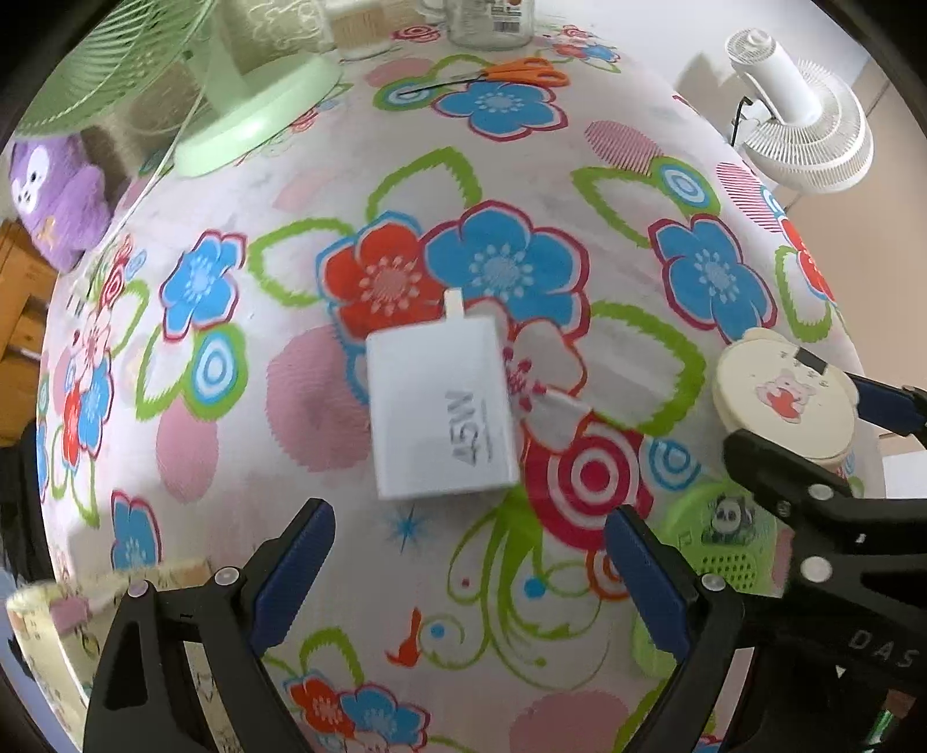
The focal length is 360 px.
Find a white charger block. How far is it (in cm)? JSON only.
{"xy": [441, 405], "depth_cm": 11.1}
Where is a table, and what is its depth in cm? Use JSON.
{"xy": [625, 174], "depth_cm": 15.5}
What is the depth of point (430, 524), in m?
0.13
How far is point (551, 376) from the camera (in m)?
0.14
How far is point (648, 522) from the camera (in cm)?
12.4
